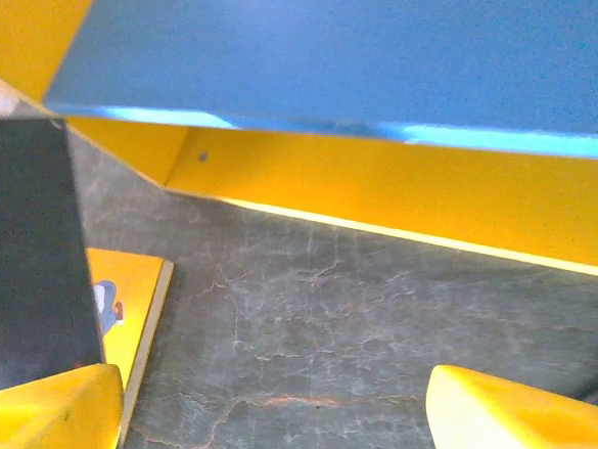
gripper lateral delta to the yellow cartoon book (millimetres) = left: 127
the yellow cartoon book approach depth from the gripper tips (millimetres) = 228
